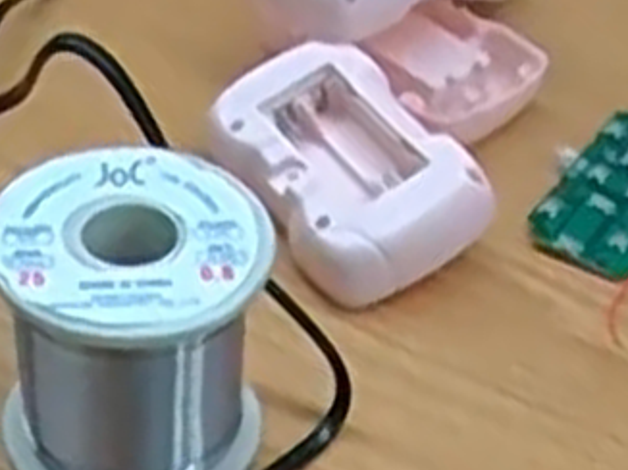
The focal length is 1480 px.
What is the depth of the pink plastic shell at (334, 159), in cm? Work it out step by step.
Edge pixels: (266, 60), (432, 275)
Physical size ≈ 7.6 cm
Apparent size = √((432 - 266)² + (275 - 60)²) = 272 px
Depth = focal length × physical size / apparent size = 1480 × 7.6 / 272 = 41.4 cm
